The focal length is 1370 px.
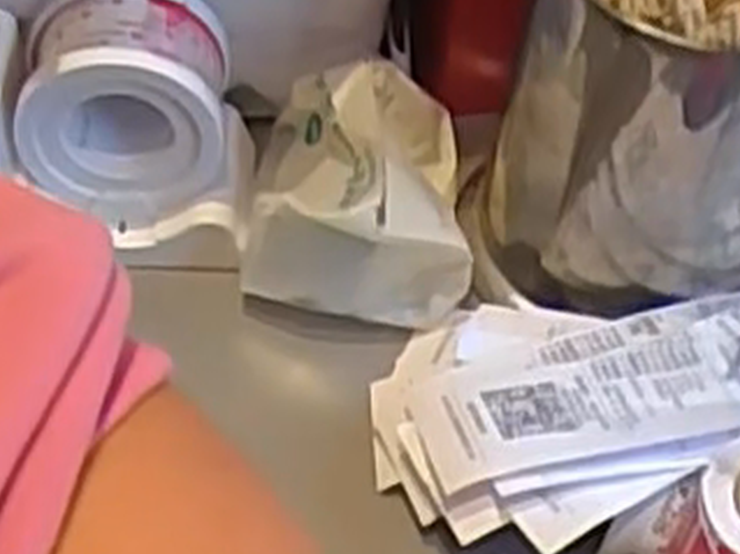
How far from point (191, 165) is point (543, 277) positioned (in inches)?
6.38

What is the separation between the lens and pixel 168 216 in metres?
0.611

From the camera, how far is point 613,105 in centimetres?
54.5

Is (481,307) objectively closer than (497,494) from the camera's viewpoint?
No

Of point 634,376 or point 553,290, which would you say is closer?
point 634,376

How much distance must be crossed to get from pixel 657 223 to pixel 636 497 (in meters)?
0.126

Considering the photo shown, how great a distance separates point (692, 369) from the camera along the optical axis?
1.806 ft

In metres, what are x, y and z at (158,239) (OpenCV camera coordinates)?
(-0.095, -0.017, 0.614)

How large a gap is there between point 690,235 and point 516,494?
147 mm

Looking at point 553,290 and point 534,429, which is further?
point 553,290

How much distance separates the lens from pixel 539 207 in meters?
0.607

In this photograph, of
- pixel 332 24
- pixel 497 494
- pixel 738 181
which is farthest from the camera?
pixel 332 24

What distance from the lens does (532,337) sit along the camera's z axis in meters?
0.579

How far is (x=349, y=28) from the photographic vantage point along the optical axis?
64.7 centimetres

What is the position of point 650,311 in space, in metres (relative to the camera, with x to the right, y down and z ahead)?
(0.112, 0.014, 0.577)

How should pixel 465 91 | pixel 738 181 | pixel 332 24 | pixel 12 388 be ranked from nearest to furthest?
pixel 12 388
pixel 738 181
pixel 332 24
pixel 465 91

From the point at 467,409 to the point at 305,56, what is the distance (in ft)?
0.687

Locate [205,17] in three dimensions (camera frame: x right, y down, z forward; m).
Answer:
(-0.074, -0.117, 0.611)

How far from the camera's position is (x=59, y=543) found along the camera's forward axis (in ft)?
0.791

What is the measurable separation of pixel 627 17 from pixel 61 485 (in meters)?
0.328

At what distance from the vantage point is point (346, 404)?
24.60 inches

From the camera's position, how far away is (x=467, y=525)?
51.5 centimetres

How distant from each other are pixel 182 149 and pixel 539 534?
0.226 meters
